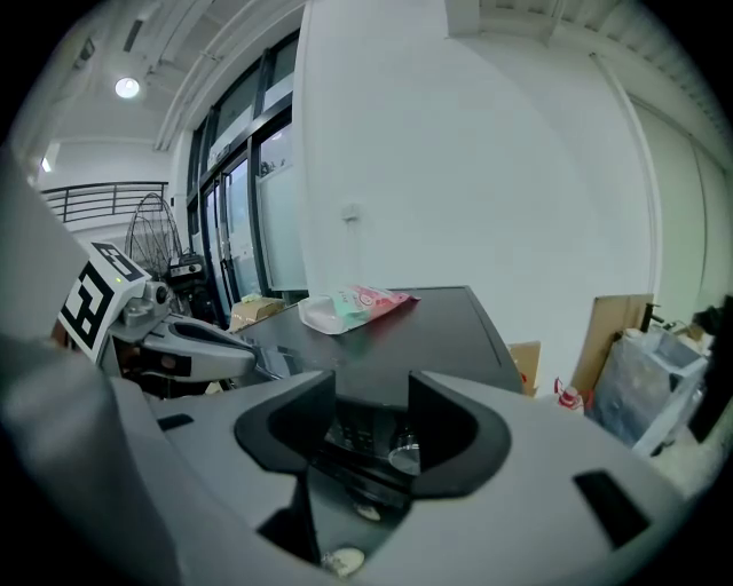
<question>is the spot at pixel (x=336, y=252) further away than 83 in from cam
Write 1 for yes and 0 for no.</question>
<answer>0</answer>
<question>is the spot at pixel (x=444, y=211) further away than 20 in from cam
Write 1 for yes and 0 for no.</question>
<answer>1</answer>
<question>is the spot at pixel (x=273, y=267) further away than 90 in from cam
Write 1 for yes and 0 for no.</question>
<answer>0</answer>
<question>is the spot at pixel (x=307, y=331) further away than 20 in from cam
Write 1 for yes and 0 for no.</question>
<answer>0</answer>
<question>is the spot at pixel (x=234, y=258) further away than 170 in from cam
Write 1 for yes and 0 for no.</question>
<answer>0</answer>
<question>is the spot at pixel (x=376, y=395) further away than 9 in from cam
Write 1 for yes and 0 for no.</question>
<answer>0</answer>
